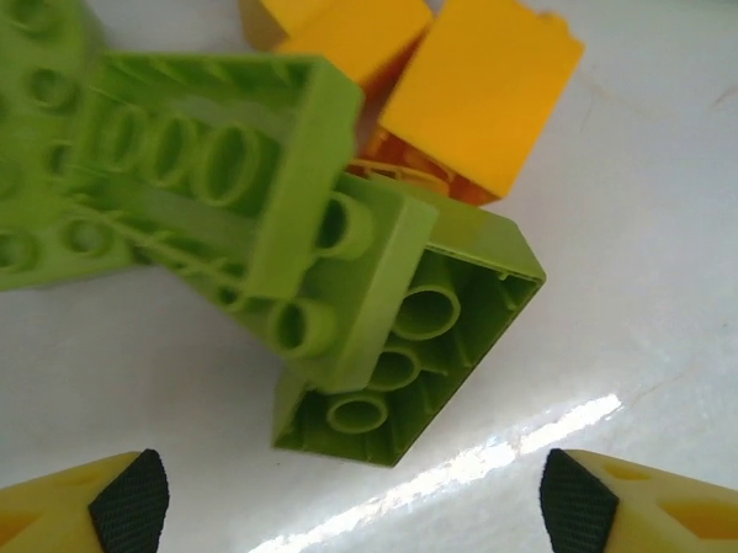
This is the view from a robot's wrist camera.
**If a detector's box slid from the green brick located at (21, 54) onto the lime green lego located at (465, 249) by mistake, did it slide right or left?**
right

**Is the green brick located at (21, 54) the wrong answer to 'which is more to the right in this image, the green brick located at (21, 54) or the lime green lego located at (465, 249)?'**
yes

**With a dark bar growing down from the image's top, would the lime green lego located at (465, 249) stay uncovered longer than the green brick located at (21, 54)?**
yes

